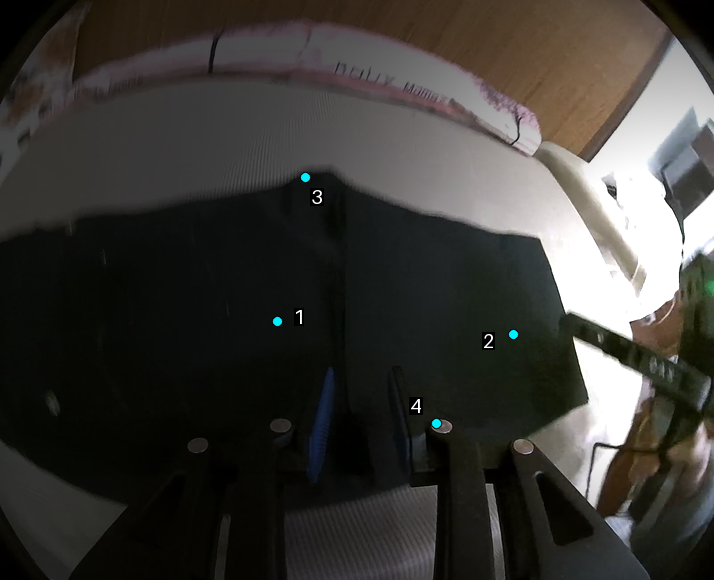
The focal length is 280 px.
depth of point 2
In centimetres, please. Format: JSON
{"estimate_cm": 22.3}

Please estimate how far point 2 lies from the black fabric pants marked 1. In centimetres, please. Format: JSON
{"estimate_cm": 20.3}

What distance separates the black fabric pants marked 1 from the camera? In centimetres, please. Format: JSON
{"estimate_cm": 16.8}

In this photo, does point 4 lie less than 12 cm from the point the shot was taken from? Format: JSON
{"estimate": true}

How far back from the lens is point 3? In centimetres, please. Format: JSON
{"estimate_cm": 19.4}

